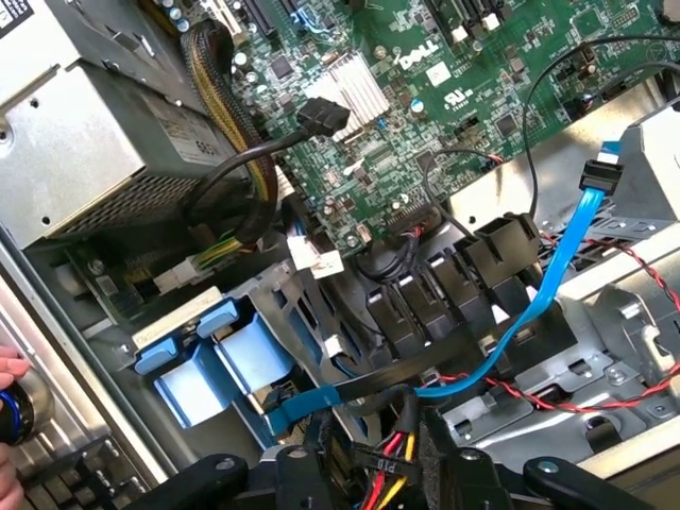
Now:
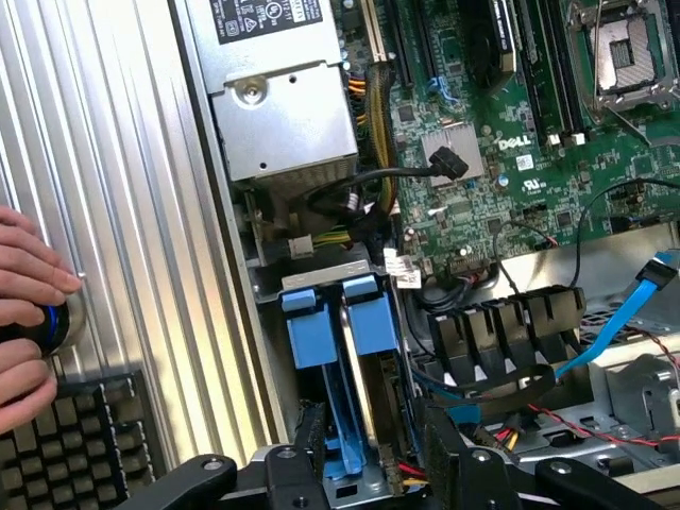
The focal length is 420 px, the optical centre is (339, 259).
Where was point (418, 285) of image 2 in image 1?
[339, 267]
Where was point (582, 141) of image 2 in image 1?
[496, 23]
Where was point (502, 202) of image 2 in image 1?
[426, 131]
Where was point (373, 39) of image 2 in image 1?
out of view
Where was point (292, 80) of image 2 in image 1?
[34, 103]
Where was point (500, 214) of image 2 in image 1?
[429, 145]
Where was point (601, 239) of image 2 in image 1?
[561, 133]
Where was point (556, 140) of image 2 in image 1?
[462, 34]
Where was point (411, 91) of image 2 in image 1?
[279, 39]
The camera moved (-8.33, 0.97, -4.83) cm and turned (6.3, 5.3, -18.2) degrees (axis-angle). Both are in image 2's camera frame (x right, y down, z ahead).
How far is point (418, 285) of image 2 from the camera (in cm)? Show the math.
Match in image 1: (339, 267)
Lens distortion: small
With the camera's turn undone = (339, 267) rotated by (-6.3, -5.3, 18.2) degrees = (291, 306)
Shift in x = 291 - 418 = -127 px
Pixels from centre = 291 - 339 = -48 px
Depth = (focal length · move right - pixels from centre · move ahead) / shift = (420 · (-8.33) - (-48) · (-4.83)) / (-127) = (-3498.6 - 231.84) / (-127) = -3730.44 / (-127) = 29.4 cm
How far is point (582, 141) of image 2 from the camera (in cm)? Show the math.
Match in image 1: (496, 23)
Lens distortion: small
With the camera's turn undone = (496, 23) rotated by (-6.3, -5.3, 18.2) degrees = (501, 136)
Shift in x = 501 - 582 = -81 px
Pixels from centre = 501 - 339 = 162 px
Depth = (focal length · move right - pixels from centre · move ahead) / shift = (420 · (-8.33) - 162 · (-4.83)) / (-81) = (-3498.6 - (-782.46)) / (-81) = -2716.14 / (-81) = 33.5 cm
